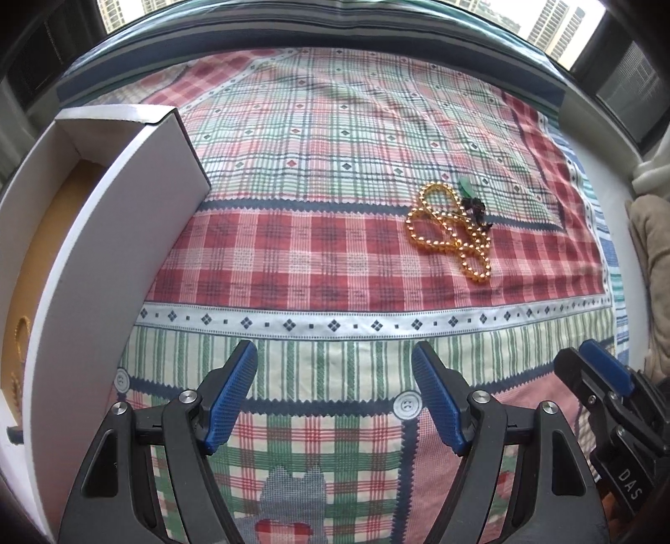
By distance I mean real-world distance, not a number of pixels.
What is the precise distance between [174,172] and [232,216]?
6.4 centimetres

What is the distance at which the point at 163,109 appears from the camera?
4.72 inches

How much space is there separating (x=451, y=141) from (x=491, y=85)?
24.2 centimetres

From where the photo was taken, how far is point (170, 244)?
0.617ft

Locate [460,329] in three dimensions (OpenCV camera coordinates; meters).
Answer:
(0.104, 0.043, 0.190)

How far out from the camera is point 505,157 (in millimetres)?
259

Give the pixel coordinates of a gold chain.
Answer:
(18, 334)

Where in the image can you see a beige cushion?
[653, 268]

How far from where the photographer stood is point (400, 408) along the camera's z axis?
0.554 feet

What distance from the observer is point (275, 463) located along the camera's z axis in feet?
0.496

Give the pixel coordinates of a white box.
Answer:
(104, 234)

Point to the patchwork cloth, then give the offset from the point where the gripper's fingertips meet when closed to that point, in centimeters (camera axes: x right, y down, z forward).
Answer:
[335, 125], offset (0.3, -20.1, 11.7)

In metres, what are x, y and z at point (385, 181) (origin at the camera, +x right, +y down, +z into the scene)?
(0.050, -0.090, 0.228)

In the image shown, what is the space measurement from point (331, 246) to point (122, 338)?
0.642ft

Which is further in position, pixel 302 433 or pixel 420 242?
pixel 420 242

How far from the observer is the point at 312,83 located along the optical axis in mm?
262

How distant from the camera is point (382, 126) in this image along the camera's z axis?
0.253 m

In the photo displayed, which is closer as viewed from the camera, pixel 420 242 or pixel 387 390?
pixel 387 390

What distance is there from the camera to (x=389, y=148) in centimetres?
24.3

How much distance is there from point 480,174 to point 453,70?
0.249 meters

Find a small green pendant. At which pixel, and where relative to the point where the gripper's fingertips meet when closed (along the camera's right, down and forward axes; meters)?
[465, 185], offset (0.137, -0.130, 0.099)

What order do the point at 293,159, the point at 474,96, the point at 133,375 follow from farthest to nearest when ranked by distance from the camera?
1. the point at 474,96
2. the point at 293,159
3. the point at 133,375

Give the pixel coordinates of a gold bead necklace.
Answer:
(450, 232)
